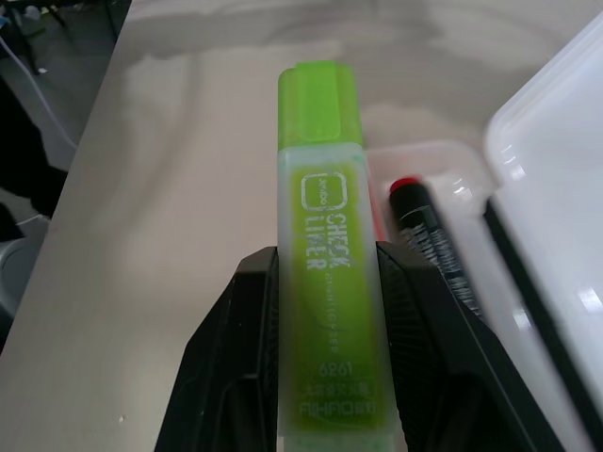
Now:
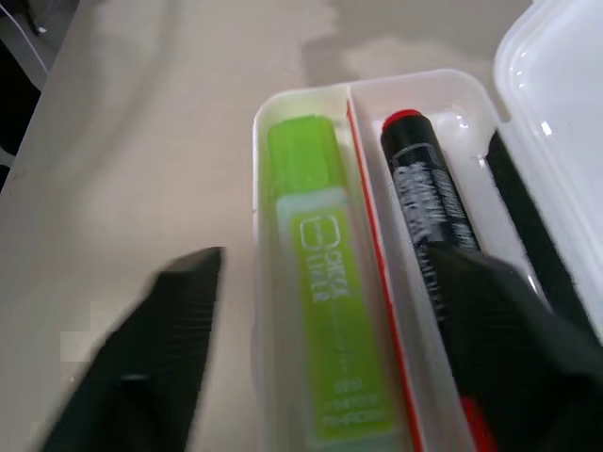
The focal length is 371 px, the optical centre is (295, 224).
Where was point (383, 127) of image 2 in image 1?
[395, 190]
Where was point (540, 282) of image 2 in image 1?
[536, 327]
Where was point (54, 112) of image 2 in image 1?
[89, 168]
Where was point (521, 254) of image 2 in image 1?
[518, 301]
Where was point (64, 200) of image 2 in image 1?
[104, 251]
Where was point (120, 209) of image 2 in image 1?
[157, 261]
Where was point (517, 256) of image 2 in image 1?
[515, 303]
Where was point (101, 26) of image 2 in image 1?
[129, 88]
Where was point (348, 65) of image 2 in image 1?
hidden
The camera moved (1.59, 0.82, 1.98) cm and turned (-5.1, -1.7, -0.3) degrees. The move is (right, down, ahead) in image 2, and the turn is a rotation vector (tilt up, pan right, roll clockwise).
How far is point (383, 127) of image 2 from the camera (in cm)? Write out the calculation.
In image 1: (395, 190)
Lens distortion: small
With the camera's turn undone = (395, 190) rotated by (5.1, 1.7, 0.3) degrees = (408, 156)
Shift in y = 156 - 127 = 29 px
Pixels from centre = 156 - 224 = -68 px
Depth = (focal length × move down - pixels from centre × move ahead) / shift = (371 × 0.82 - (-68) × 1.98) / 29 = (304.22 - (-134.64)) / 29 = 438.86 / 29 = 15.1 cm
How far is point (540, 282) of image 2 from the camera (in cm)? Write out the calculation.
In image 1: (536, 327)
Lens distortion: small
With the camera's turn undone = (536, 327) rotated by (5.1, 1.7, 0.3) degrees = (546, 295)
Shift in y = 295 - 282 = 13 px
Pixels from centre = 295 - 224 = 71 px
Depth = (focal length × move down - pixels from centre × move ahead) / shift = (371 × 0.82 - 71 × 1.98) / 13 = (304.22 - 140.58) / 13 = 163.64 / 13 = 12.6 cm
